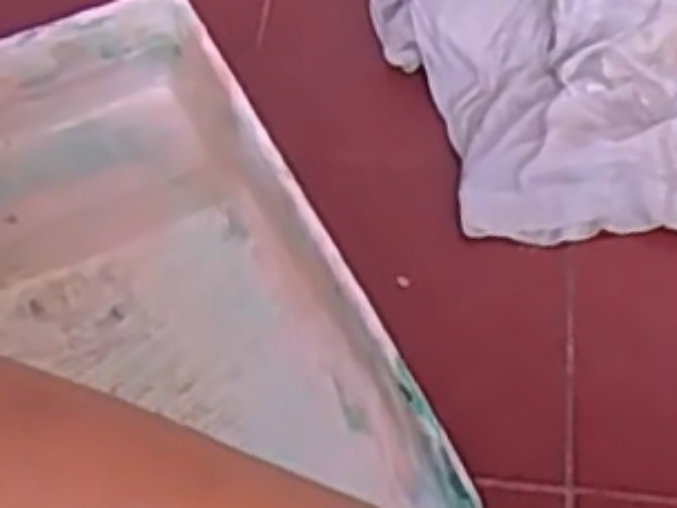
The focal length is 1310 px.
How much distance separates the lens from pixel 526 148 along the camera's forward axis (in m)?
0.761

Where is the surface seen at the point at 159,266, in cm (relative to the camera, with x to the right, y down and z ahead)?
(-9.4, 0.6, 69.6)

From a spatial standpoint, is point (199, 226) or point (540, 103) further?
point (540, 103)

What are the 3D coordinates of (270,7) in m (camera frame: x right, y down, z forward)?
(-0.043, -0.157, 0.836)

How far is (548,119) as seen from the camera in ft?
2.533

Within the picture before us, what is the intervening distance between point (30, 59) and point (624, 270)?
346 mm

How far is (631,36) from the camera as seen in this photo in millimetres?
804

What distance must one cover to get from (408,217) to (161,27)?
0.173 metres

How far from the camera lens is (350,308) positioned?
2.141 feet

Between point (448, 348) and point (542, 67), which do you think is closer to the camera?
point (448, 348)

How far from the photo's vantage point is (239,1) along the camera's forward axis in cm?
83.9

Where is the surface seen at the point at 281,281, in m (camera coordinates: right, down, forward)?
(-0.029, 0.014, 0.676)

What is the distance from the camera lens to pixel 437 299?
0.723m

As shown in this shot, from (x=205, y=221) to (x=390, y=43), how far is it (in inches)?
7.09

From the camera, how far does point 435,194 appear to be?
753 millimetres

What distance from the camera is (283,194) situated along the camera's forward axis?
681 millimetres

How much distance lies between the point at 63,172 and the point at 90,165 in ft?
0.050

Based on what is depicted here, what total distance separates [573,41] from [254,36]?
200 millimetres

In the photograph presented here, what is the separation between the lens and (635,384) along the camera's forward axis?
2.312 feet

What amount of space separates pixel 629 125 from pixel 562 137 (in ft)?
0.136
